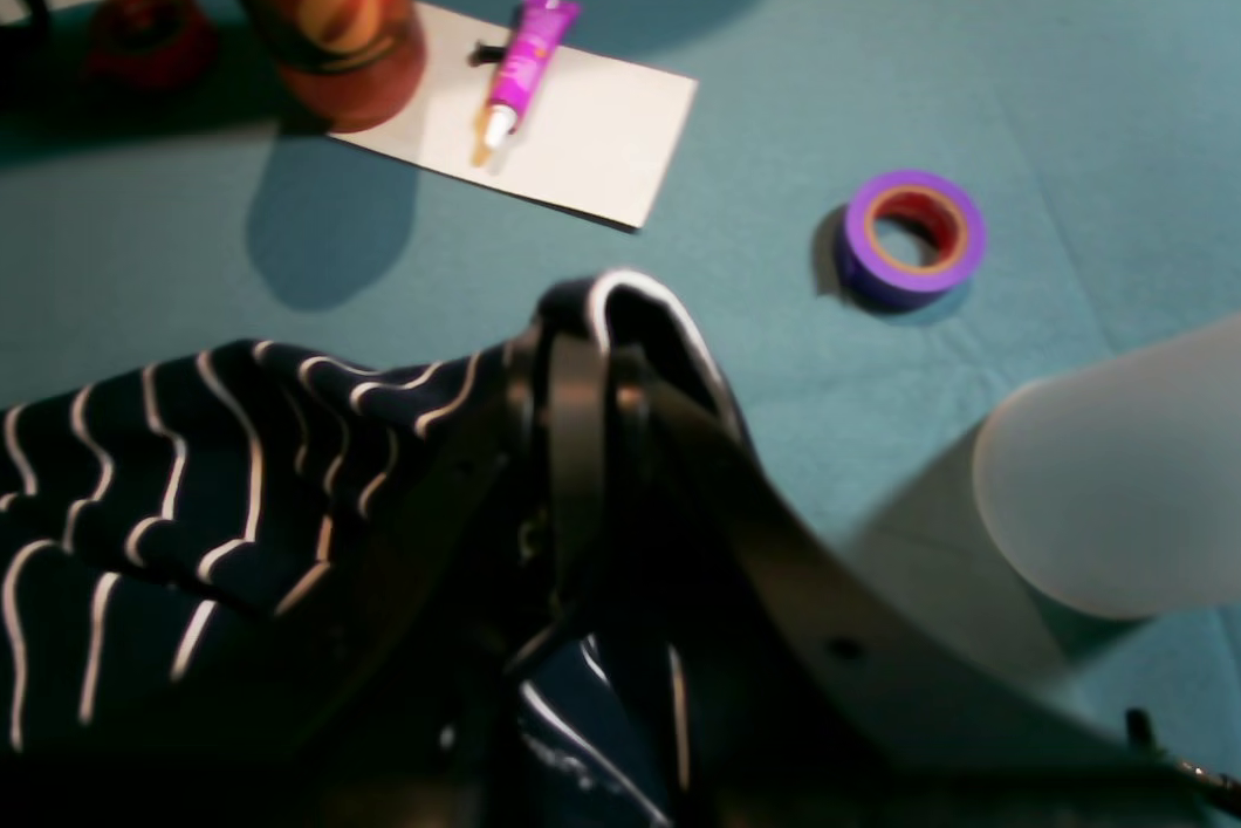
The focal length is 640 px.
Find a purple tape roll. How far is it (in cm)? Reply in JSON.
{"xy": [912, 197], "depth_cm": 23.7}
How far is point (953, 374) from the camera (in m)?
0.231
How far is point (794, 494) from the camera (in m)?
0.219
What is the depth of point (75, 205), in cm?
25.2
